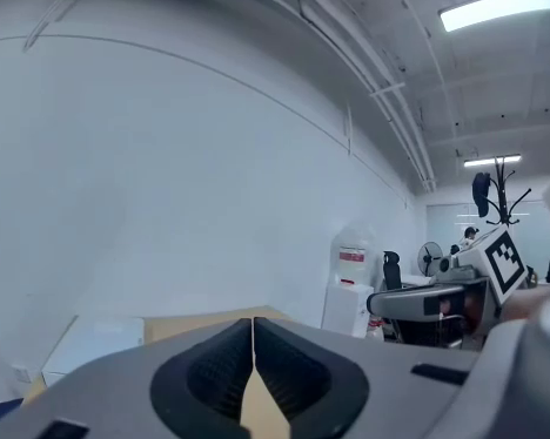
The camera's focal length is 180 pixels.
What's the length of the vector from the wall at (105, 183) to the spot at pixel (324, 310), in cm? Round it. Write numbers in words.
one hundred sixty-seven centimetres
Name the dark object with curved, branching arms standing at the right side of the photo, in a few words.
a coat rack
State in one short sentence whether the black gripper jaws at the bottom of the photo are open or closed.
The gripper is closed.
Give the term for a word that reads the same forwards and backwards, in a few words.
a palindrome
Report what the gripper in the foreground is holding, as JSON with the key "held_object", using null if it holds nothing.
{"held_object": null}
